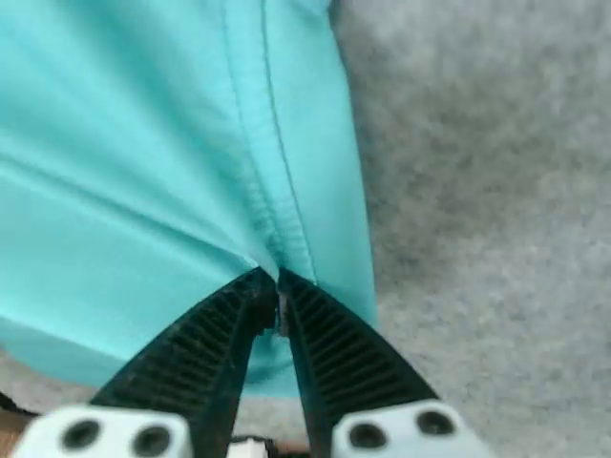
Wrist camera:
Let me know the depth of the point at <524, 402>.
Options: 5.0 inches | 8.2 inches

8.2 inches

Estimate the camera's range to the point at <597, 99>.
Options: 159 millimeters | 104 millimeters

104 millimeters

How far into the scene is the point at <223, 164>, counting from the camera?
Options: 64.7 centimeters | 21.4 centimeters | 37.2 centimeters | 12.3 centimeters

12.3 centimeters

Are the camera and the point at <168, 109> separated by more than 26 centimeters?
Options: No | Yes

No

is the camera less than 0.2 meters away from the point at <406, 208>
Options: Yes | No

Yes

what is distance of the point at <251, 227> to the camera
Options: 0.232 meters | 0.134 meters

0.134 meters

